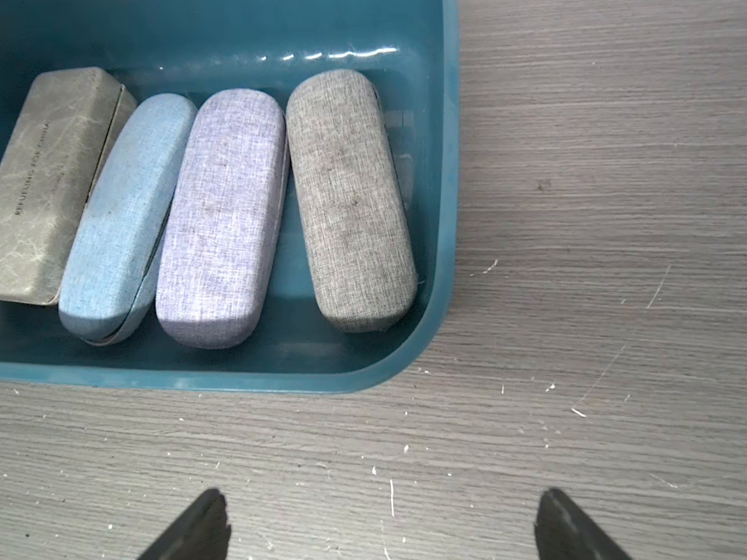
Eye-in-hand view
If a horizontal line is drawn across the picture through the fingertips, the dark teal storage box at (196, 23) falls above it.
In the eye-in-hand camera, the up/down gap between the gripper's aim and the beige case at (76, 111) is 66 mm up.
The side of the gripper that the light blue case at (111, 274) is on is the left.
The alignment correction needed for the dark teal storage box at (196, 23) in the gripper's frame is 144 mm left and 116 mm up.
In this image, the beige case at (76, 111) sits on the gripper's left.
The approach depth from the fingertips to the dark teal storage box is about 262 mm.
